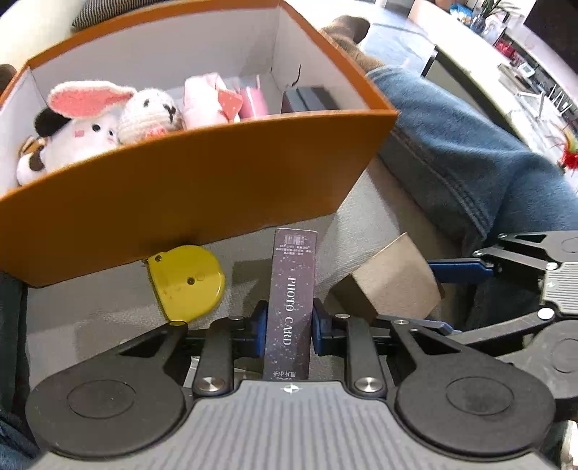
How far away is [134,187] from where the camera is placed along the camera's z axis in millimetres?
110

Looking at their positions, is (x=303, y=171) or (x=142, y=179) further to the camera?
(x=303, y=171)

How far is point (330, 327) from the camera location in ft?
0.338

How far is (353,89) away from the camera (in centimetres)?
15.6

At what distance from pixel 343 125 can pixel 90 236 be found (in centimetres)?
15.4

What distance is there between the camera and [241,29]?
0.205 meters

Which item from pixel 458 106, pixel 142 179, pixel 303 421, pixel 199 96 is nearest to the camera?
pixel 303 421

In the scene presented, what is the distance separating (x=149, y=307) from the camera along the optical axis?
17.6cm

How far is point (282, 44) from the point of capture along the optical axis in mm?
220

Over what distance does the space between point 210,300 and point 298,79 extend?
0.206 metres

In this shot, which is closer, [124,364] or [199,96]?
[124,364]

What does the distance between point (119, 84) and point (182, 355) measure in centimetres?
27.8

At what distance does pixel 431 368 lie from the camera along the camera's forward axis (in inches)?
2.39

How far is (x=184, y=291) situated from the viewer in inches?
6.45

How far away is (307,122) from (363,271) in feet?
0.317

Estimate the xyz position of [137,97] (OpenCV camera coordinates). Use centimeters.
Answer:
(-10.7, -10.5, 15.0)

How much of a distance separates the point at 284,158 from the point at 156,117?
0.331ft

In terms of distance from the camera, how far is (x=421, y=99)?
0.677ft

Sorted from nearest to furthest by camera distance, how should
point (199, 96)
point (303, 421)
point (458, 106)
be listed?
point (303, 421) → point (199, 96) → point (458, 106)

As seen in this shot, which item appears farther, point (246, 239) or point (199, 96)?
point (246, 239)

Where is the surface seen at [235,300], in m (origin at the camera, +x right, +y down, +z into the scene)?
(-0.037, 0.040, 0.186)

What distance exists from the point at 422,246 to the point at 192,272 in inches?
7.69

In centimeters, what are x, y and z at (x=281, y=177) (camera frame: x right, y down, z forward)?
(-0.4, -3.8, 15.0)
